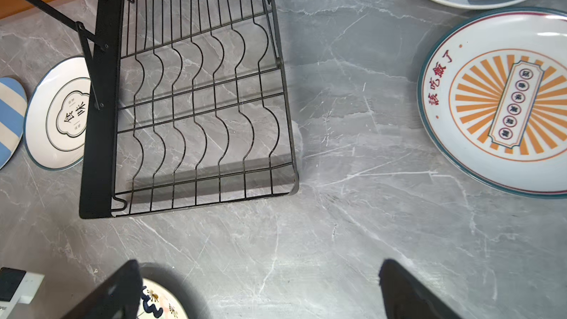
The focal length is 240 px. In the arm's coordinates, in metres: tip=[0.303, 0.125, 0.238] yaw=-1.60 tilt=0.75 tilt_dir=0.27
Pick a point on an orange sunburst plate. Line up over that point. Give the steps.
Orange sunburst plate: pixel (519, 105)
Spot straight below the gripper: (310, 224)
Gap right in the image ≈ 0.241 m
Gap up in the image ≈ 0.126 m
Image right, in the arm's axes = (cos(yaw), sin(yaw)) = (cos(-1.60), sin(-1.60)) = (-0.029, -1.000)
Image up, in the arm's axes = (-sin(yaw), cos(yaw)) = (1.000, -0.029)
Move = gap right * image right + gap up * image up = 0.241 * (-0.029, -1.000) + 0.126 * (1.000, -0.029) = (0.119, -0.245) m
Goal = tip + move = (0.303, 0.125) + (0.119, -0.245) = (0.422, -0.120) m
Distance to move = sqrt(0.119^2 + (-0.245)^2) = 0.272 m
Lined up before moving (within 0.02 m)? 0.272 >= 0.02, so no
